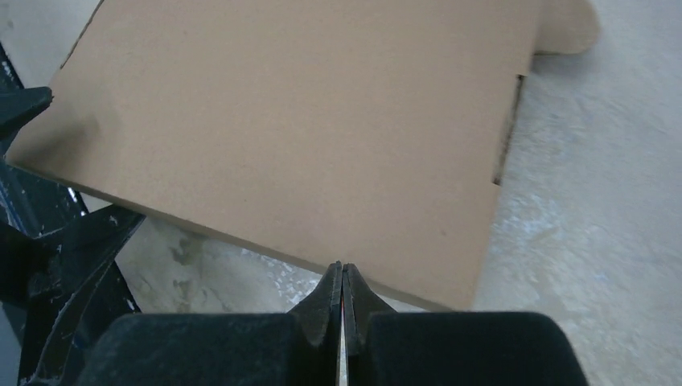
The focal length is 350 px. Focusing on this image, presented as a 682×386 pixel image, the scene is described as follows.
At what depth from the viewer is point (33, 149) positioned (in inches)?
7.57

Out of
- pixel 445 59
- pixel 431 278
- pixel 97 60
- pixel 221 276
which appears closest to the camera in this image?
pixel 431 278

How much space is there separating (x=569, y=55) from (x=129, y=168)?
11.33 inches

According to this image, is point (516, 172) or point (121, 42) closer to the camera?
point (121, 42)

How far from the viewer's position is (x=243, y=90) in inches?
7.42

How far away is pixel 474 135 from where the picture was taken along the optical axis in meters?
0.17

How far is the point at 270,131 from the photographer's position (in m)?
0.18

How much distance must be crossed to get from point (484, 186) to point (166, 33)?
0.20m

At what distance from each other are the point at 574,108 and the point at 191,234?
0.30 m

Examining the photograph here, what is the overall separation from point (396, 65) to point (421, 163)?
0.05 metres

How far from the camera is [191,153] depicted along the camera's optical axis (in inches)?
7.15

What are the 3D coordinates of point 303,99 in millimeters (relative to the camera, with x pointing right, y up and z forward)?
(-23, 51, 183)

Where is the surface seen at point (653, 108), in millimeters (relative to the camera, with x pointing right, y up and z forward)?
(205, 59, 230)

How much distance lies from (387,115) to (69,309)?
8.91 inches

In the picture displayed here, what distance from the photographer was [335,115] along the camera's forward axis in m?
0.18

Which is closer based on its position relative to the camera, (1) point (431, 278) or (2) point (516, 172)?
(1) point (431, 278)

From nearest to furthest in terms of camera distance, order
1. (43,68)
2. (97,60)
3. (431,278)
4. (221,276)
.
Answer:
(431,278), (97,60), (221,276), (43,68)

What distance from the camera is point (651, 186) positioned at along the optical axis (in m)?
0.23

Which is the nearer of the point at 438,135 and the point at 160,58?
the point at 438,135

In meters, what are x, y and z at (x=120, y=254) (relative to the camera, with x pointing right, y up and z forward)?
(-0.198, -0.050, 0.301)

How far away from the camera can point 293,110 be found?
182mm

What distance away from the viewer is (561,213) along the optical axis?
0.24 metres

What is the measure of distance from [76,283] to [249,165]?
148 millimetres
